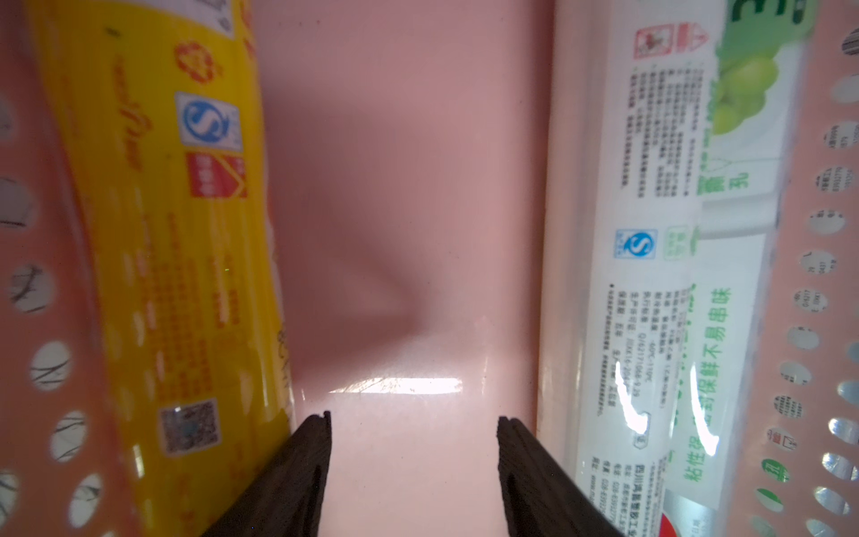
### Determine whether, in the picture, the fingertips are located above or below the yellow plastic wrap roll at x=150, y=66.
below

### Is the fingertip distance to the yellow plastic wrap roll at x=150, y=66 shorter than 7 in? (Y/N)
Y

